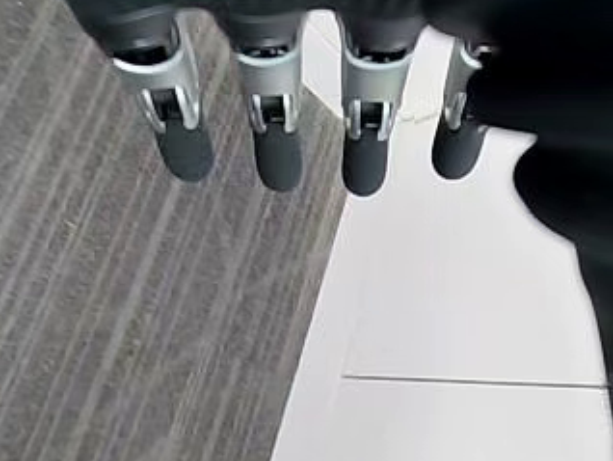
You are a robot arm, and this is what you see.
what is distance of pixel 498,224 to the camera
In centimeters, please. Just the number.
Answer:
70.3
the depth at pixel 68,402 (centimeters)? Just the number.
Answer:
63.7
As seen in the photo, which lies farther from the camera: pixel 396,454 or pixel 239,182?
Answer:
pixel 239,182
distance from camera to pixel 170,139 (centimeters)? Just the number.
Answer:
17.0
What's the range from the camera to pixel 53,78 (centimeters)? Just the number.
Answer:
69.1
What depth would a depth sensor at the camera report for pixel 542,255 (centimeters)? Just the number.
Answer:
63.4
